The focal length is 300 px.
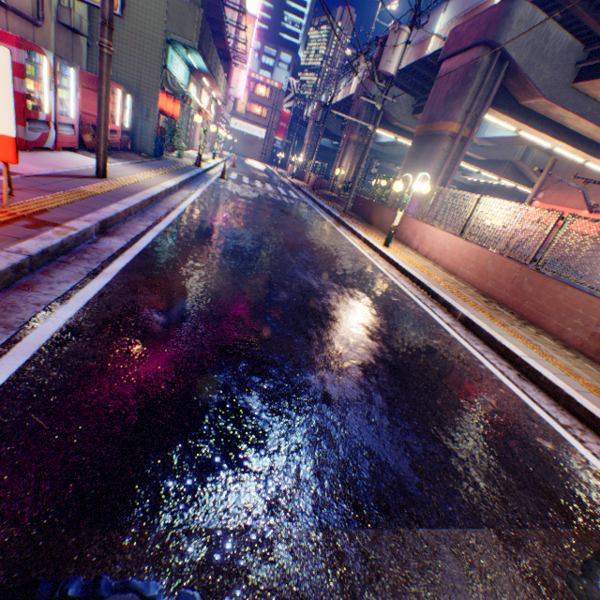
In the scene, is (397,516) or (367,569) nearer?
(367,569)

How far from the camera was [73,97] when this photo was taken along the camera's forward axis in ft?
25.7

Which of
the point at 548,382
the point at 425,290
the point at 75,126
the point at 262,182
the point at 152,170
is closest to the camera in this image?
the point at 548,382

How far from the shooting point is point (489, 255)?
7.73m

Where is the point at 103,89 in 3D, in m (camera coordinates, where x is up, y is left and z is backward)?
(4.09, 3.82, -5.83)

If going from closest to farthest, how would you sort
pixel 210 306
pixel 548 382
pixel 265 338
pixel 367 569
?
pixel 367 569
pixel 265 338
pixel 210 306
pixel 548 382

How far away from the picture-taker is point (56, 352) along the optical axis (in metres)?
2.21

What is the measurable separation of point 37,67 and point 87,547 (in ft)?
31.1

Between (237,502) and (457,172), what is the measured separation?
59243 millimetres

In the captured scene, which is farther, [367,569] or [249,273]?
[249,273]

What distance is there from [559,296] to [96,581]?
773 cm

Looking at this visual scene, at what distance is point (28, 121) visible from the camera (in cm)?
649

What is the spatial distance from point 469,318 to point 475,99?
471 inches

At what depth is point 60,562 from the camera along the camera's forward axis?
1.25 metres

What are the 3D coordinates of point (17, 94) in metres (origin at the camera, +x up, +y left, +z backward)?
(4.19, 5.76, -6.11)

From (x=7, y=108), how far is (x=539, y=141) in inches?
821

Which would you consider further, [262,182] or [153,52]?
[262,182]

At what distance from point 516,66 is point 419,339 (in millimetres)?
14243

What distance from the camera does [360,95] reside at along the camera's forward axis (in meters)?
24.6

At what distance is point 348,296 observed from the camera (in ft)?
17.0

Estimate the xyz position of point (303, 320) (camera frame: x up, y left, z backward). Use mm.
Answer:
(-261, -42, -3879)

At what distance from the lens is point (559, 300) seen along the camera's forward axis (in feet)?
19.5

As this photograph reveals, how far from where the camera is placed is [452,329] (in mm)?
5301
